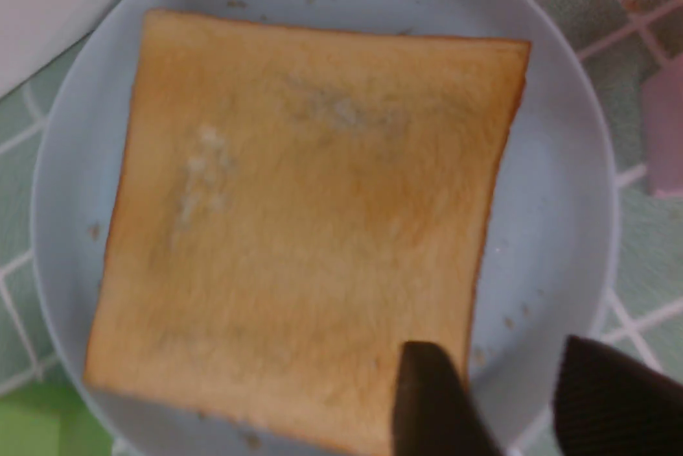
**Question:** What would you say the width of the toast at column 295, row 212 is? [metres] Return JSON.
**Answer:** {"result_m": 0.110}

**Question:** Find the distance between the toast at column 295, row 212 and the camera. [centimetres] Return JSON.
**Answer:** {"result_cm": 16.8}

